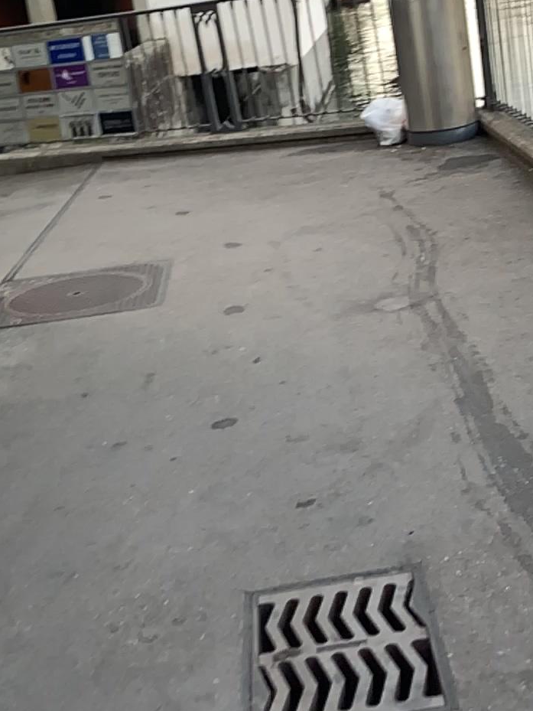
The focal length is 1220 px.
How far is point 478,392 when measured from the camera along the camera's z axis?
149 inches

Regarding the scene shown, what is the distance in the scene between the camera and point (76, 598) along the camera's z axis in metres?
2.95

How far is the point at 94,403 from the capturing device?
4.18 meters

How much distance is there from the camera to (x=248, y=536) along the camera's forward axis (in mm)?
3129

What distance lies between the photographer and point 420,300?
4.73 metres

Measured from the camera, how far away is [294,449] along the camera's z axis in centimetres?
360

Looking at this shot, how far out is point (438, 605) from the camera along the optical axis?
8.81 feet
